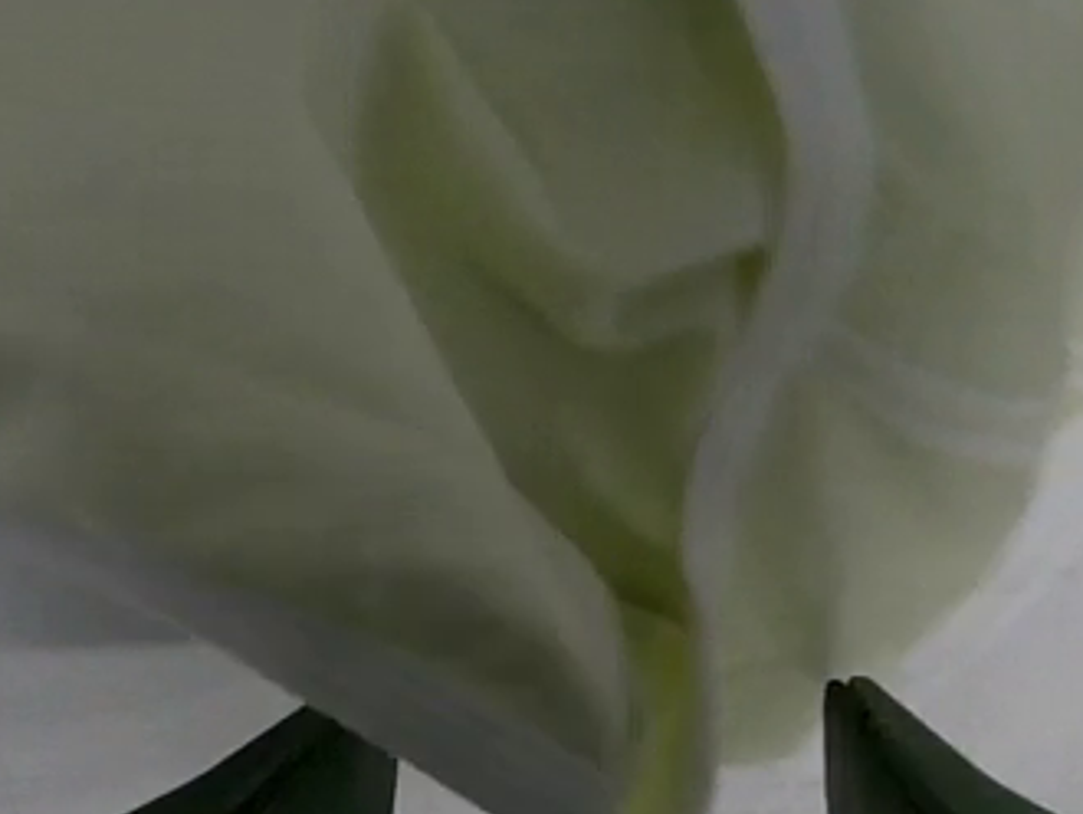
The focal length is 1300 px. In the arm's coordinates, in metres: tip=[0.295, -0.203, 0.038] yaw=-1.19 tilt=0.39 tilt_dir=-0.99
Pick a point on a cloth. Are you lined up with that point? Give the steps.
Cloth: at (536, 224)
Where the gripper would land: (612, 698)
Offset right in the image ≈ -0.001 m
Offset up in the image ≈ 0.054 m
Image right, in the arm's axes = (cos(yaw), sin(yaw)) = (cos(-1.19), sin(-1.19)) = (0.372, -0.928)
Image up, in the arm's axes = (-sin(yaw), cos(yaw)) = (0.928, 0.372)
Move = offset right × image right + offset up × image up = -0.001 × (0.372, -0.928) + 0.054 × (0.928, 0.372) = (0.050, 0.021) m
Goal = tip + move = (0.295, -0.203) + (0.050, 0.021) = (0.345, -0.182) m
Length of the move = √(0.050² + 0.021²) = 0.054 m
Lined up (within 0.02 m)? 0.054 ≥ 0.02, so no
